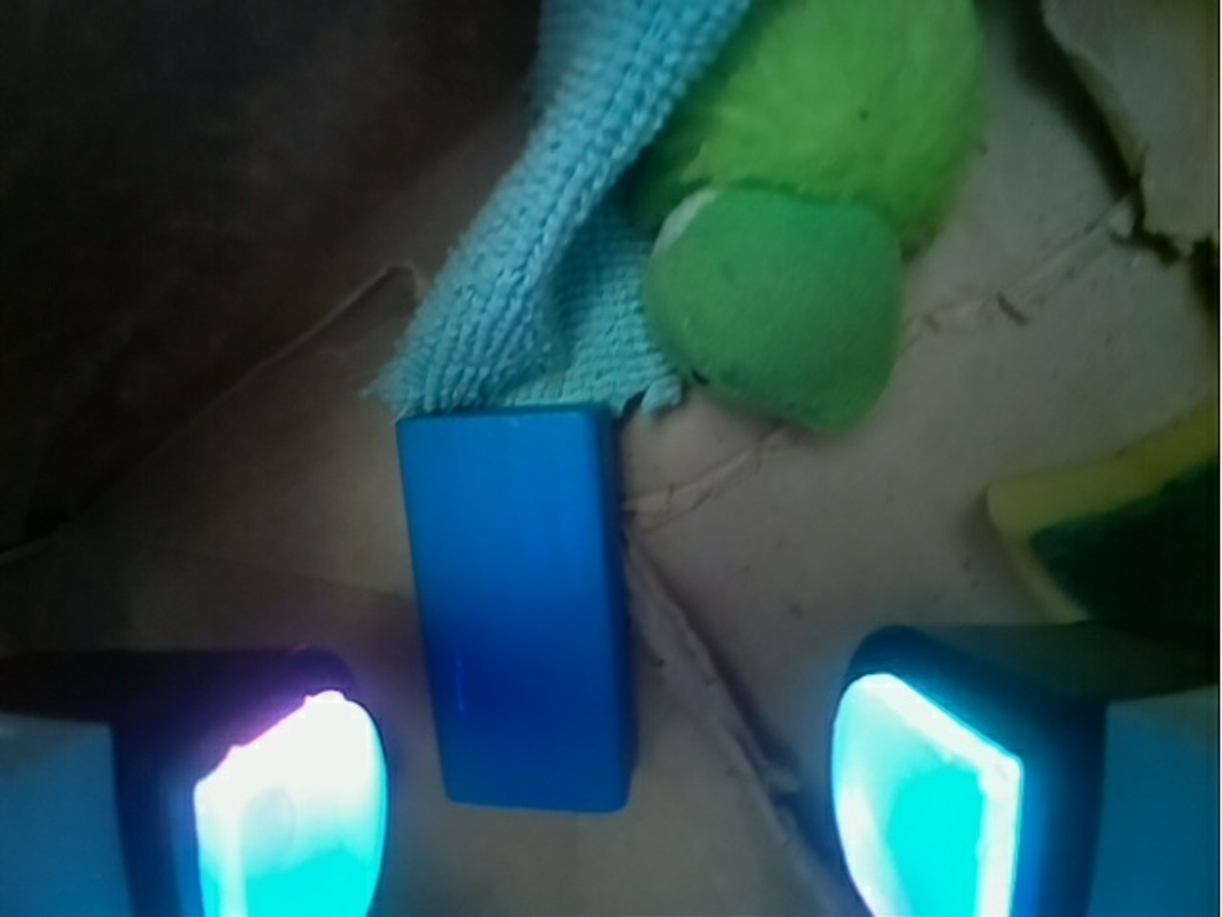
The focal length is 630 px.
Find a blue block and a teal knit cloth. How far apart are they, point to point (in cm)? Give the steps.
Blue block: at (510, 491), depth: about 11.3 cm
Teal knit cloth: at (531, 319), depth: about 10.3 cm
Gap across the image: about 2.9 cm
Depth gap = 11.3 - 10.3 = 1.0 cm
Total distance = sqrt(gap across the image^2 + depth gap^2) = sqrt(2.9^2 + 1.0^2) = 3.1 cm
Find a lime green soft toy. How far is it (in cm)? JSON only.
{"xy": [808, 163], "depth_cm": 8.9}
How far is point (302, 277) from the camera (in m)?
0.137
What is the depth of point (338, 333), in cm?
14.8
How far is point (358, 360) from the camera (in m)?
0.147
